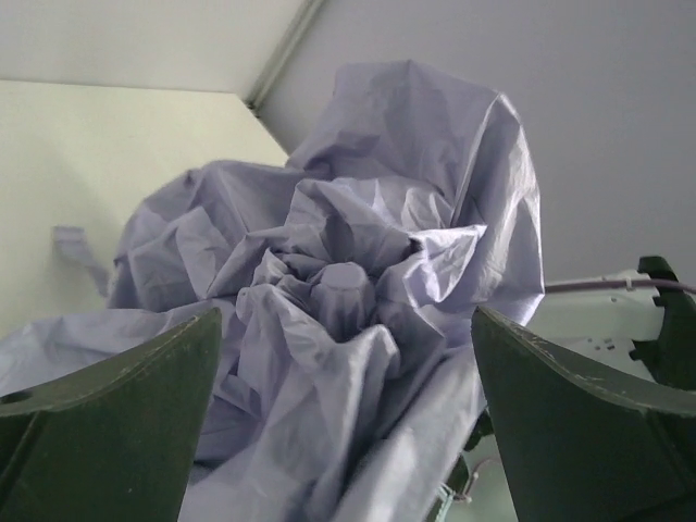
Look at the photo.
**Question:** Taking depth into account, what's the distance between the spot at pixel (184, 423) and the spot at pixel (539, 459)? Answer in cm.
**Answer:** The distance from the spot at pixel (184, 423) to the spot at pixel (539, 459) is 8.9 cm.

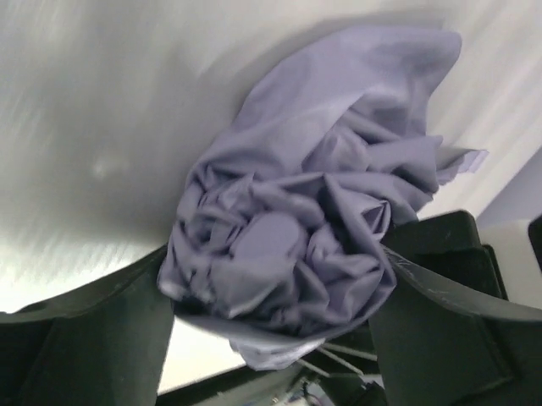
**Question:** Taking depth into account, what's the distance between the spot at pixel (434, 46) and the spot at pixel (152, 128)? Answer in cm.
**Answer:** The distance from the spot at pixel (434, 46) to the spot at pixel (152, 128) is 13.2 cm.

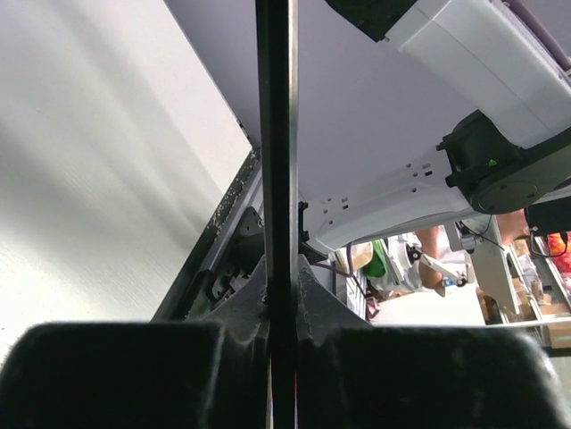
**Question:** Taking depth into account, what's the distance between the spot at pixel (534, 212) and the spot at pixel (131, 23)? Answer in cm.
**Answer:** The distance from the spot at pixel (534, 212) to the spot at pixel (131, 23) is 94.6 cm.

